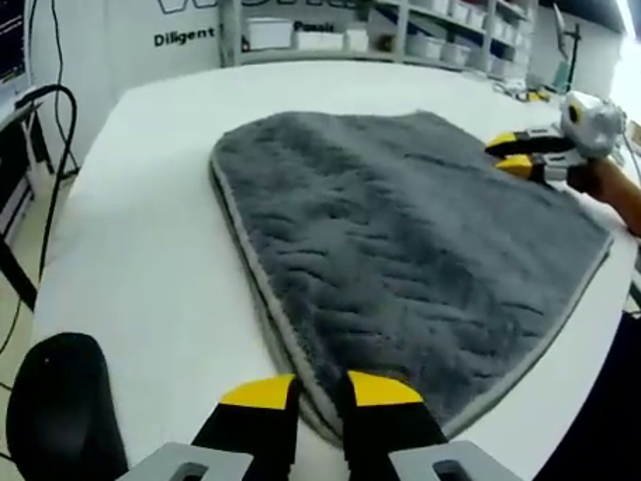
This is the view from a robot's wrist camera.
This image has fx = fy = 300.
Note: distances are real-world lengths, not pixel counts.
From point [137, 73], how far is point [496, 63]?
about 429.4 centimeters
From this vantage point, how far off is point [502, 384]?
about 11.5 centimeters
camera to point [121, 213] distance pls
about 22.2 centimeters
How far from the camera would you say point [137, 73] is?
about 185.7 centimeters
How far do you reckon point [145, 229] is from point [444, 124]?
about 40.8 centimeters
